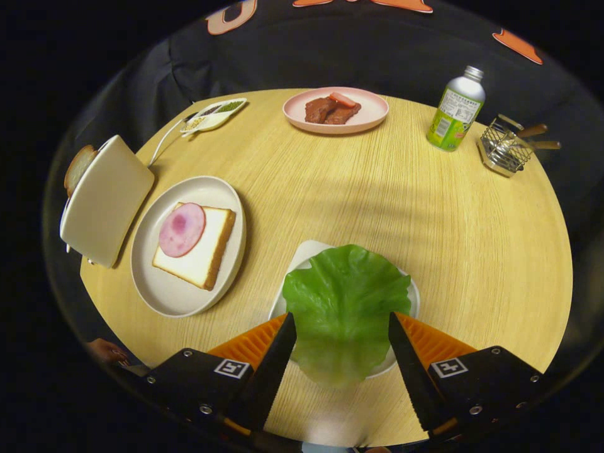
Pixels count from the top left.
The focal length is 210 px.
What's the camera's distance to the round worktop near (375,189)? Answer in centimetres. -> 25.1 centimetres.
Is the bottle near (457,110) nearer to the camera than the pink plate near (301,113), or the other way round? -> The bottle.
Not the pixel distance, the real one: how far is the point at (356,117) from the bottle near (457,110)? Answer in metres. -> 0.189 metres.
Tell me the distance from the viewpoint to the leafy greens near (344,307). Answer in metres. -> 0.148 metres.
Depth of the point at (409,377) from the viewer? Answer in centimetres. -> 6.7 centimetres.
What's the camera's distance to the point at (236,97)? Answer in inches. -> 20.0 inches.
